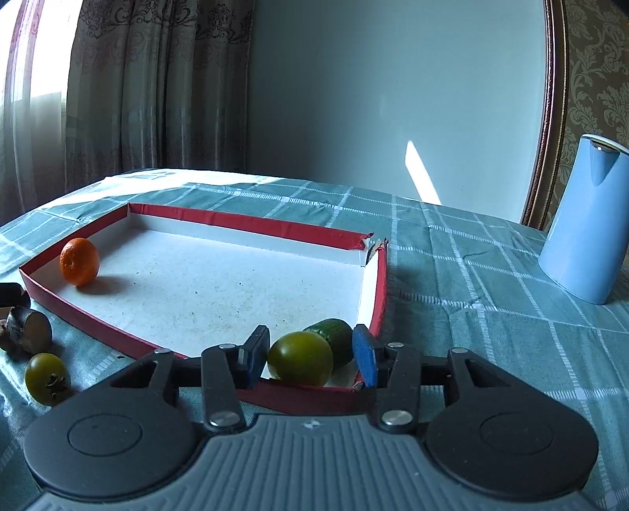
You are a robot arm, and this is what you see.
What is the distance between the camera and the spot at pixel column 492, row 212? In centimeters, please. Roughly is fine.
Approx. 88 cm
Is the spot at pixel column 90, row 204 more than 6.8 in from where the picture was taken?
Yes
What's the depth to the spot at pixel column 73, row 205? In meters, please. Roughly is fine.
Approx. 0.42 m
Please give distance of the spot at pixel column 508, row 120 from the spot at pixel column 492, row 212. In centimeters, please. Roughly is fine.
Approx. 33 cm
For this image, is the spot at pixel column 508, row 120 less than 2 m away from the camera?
Yes
